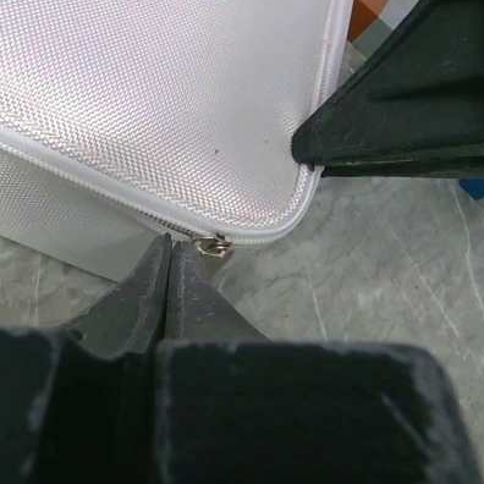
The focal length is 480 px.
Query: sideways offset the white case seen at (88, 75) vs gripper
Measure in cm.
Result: left by 2.9 cm
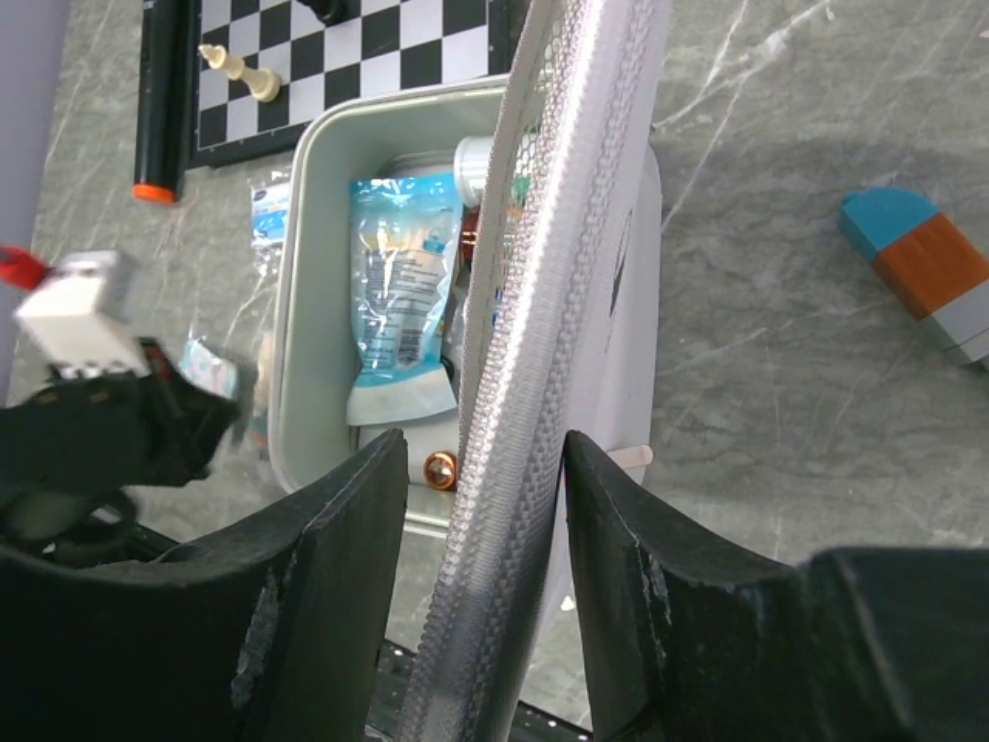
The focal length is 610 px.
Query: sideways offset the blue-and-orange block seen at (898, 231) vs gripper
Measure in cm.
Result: right by 19.7 cm
